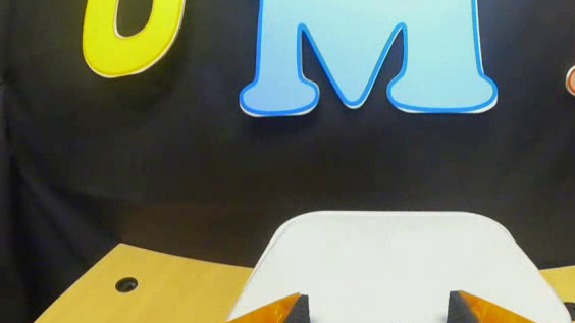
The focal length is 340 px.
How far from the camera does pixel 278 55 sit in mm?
423

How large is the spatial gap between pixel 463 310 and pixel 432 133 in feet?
1.129

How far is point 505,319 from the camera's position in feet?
0.316

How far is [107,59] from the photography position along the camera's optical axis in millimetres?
496

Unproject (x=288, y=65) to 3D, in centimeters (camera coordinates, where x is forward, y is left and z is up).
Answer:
(42.3, 0.4, 14.4)

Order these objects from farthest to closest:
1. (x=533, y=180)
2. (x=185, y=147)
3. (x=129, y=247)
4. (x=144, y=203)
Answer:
(x=129, y=247), (x=144, y=203), (x=185, y=147), (x=533, y=180)

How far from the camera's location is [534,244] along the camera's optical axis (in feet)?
1.456

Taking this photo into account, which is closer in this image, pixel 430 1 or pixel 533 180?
pixel 430 1

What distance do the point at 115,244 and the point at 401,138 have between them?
0.728 m

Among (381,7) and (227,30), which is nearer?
(381,7)

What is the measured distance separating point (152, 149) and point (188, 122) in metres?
0.104

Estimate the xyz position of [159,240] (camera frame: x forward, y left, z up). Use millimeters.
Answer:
(663, 291, -191)

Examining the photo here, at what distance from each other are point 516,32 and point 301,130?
0.346 metres

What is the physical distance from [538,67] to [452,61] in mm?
141

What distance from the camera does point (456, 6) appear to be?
337 millimetres

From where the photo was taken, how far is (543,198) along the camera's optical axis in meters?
0.408

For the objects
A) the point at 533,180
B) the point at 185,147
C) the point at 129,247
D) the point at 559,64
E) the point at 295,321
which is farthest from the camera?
the point at 129,247

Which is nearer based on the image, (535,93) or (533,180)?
(535,93)

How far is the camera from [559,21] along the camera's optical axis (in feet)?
0.986

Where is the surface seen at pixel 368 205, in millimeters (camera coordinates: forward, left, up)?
(481, -121, -76)

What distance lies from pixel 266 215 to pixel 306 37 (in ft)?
1.056

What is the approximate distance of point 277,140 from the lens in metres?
0.479

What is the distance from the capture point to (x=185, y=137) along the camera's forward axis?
0.526 m
